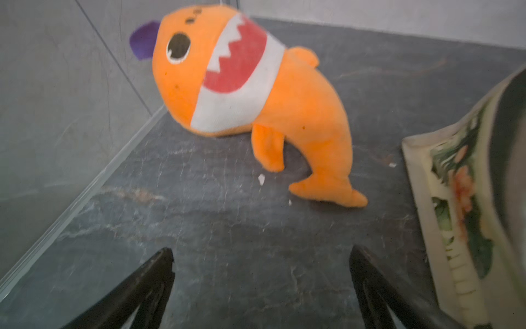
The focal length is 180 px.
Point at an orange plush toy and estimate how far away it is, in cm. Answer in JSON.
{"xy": [236, 84], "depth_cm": 14.3}
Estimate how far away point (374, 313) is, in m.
0.077
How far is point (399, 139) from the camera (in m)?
0.193
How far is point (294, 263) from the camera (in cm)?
13.8
